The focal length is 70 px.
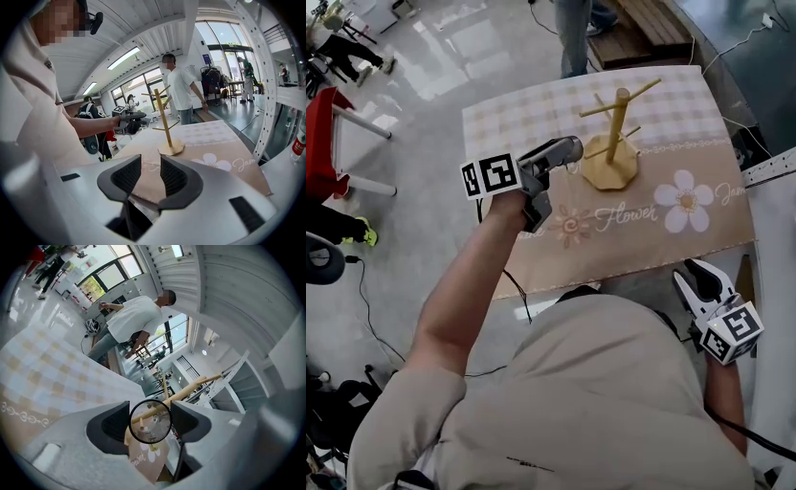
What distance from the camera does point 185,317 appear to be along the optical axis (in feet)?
13.769

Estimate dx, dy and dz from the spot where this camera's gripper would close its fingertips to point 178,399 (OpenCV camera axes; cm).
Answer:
(6.4, 3.6, 6.8)

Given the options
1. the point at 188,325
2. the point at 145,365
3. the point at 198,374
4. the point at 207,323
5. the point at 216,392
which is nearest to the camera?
the point at 216,392

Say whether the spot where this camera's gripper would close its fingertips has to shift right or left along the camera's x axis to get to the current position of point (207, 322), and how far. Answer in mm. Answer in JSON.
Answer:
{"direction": "right", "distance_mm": 1413}

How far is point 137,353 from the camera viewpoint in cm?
385.9

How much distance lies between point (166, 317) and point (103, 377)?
13.534 feet

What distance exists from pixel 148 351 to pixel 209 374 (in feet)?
19.286

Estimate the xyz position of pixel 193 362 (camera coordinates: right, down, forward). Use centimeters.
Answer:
(401.3, -35.3, 645.1)

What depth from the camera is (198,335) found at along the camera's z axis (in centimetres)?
501.2

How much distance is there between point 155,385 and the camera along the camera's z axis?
13.867ft

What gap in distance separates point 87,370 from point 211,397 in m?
0.831

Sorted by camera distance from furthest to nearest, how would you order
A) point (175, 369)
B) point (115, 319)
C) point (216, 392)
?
point (175, 369), point (115, 319), point (216, 392)

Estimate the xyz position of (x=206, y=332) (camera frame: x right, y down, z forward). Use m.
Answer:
(3.874, -2.361, 4.133)

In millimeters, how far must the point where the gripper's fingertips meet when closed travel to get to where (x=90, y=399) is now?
236

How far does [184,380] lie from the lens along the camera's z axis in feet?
20.806

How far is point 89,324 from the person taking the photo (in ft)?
4.634

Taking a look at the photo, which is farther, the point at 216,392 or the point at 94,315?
the point at 94,315

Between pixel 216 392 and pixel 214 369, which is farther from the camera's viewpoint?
pixel 214 369

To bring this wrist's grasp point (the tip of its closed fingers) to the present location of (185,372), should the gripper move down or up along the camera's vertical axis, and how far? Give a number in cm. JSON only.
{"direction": "down", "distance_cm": 55.7}

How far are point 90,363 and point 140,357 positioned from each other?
3.873 m

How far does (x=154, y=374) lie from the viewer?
19.341 feet

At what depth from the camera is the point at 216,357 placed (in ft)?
14.661

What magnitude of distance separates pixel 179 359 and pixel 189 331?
287.3 centimetres

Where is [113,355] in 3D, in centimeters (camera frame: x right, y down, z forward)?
(-103.9, -28.7, 186.5)

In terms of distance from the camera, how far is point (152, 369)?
5939mm

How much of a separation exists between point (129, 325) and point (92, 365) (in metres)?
0.644

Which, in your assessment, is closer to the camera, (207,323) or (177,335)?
(207,323)
